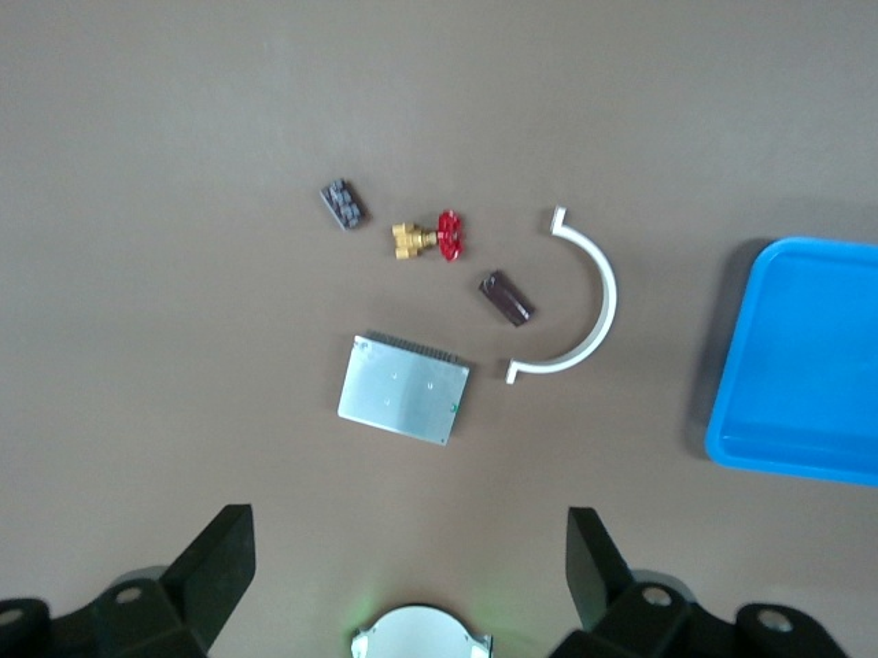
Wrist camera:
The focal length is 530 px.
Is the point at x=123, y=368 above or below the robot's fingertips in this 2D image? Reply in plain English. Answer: In the 2D image, the point at x=123, y=368 is above the robot's fingertips.
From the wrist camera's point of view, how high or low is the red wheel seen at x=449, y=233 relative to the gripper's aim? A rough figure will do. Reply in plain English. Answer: In the tool frame, the up-or-down offset from the tool line to the red wheel seen at x=449, y=233 is 131 mm up.
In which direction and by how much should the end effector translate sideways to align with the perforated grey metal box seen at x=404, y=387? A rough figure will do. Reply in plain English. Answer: The lateral move that lines the hand up with the perforated grey metal box seen at x=404, y=387 is 34 mm left.
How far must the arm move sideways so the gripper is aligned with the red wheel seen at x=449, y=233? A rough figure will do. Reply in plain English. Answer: The TCP must translate sideways to align with the red wheel seen at x=449, y=233, by 16 mm right.
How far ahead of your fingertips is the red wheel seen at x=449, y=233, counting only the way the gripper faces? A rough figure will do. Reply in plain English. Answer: Along the gripper's pointing direction, the red wheel seen at x=449, y=233 lies ahead of the fingertips by 389 mm.
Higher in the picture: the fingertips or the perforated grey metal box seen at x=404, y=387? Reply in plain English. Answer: In the picture, the perforated grey metal box seen at x=404, y=387 appears higher than the fingertips.
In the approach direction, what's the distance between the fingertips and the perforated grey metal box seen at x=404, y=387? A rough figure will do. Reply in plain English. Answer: The remaining forward travel before the fingers are even with the perforated grey metal box seen at x=404, y=387 is 429 mm.
